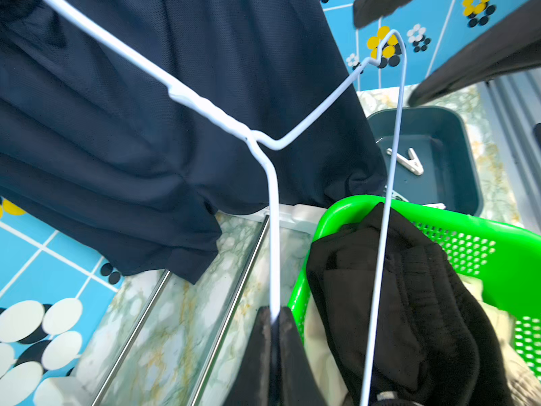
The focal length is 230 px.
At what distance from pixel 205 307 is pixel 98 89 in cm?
35.0

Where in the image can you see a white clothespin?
(406, 163)

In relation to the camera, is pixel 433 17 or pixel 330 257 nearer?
pixel 330 257

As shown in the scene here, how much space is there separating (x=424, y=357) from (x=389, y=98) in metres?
0.549

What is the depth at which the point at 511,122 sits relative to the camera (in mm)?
429

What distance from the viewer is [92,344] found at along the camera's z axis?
1.454 feet

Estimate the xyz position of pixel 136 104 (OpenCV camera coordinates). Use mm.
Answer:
(-141, -98, 233)

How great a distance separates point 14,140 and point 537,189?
0.696 m

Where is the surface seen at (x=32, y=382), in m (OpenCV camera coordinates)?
(-0.394, 0.277, 0.391)

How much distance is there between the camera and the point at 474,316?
18.9 centimetres

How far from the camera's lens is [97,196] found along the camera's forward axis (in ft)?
1.064

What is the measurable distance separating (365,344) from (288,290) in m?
0.191

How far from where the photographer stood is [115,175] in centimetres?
29.3

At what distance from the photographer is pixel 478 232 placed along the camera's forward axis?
0.875 feet

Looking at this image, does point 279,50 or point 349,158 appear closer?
point 279,50

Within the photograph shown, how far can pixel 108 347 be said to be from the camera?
0.430 meters

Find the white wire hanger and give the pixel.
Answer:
(273, 210)

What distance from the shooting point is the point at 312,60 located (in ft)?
0.722

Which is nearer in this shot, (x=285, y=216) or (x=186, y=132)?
(x=186, y=132)
